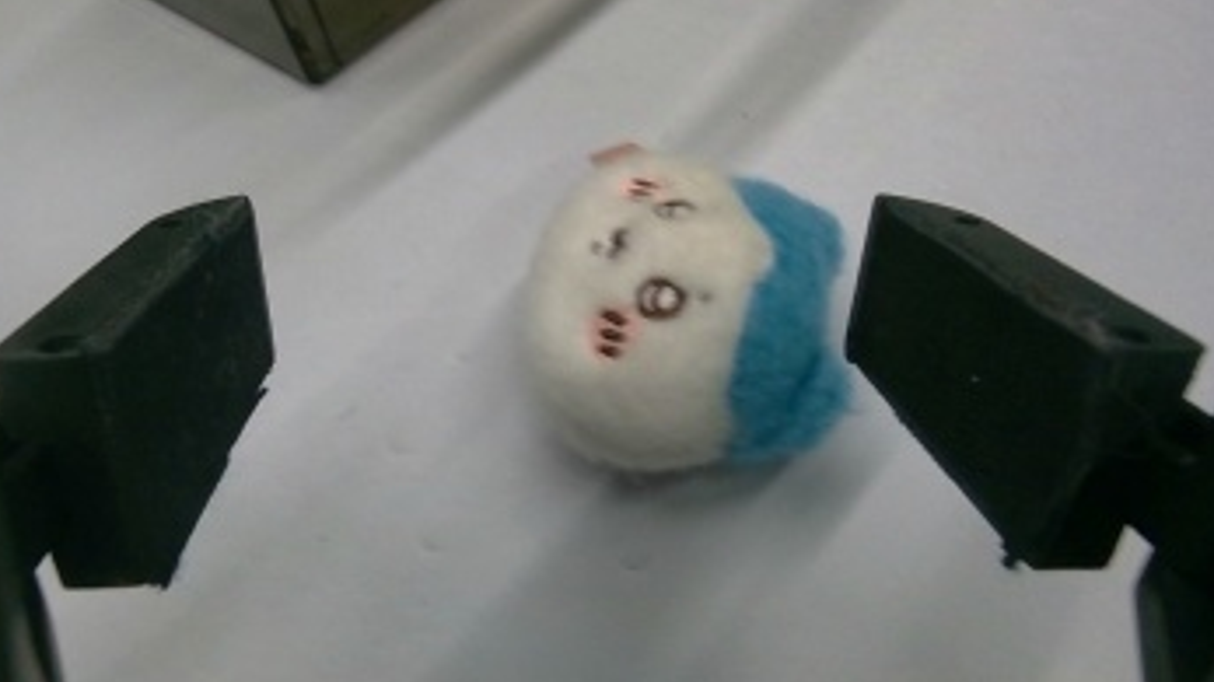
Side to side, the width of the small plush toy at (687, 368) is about 4.8 cm.
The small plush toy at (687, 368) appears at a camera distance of 11.7 cm.
